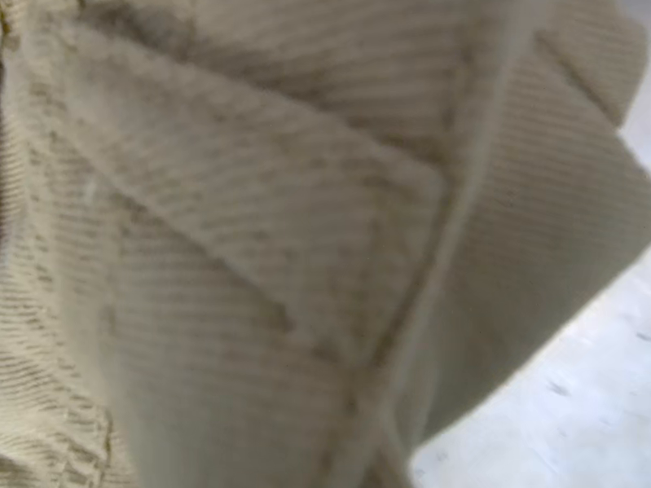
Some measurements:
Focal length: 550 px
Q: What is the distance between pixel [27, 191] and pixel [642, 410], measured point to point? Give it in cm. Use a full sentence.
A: The real-world distance between pixel [27, 191] and pixel [642, 410] is approximately 19.3 cm.
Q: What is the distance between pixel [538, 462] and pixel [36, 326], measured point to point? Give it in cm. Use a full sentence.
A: The real-world distance between pixel [538, 462] and pixel [36, 326] is approximately 17.4 cm.
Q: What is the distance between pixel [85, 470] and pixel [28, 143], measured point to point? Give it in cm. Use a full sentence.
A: The real-world distance between pixel [85, 470] and pixel [28, 143] is approximately 6.9 cm.
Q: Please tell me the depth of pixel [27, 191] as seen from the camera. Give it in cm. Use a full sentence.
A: Pixel [27, 191] lies at roughly 9.6 cm from the camera.
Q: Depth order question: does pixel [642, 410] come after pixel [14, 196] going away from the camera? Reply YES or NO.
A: YES
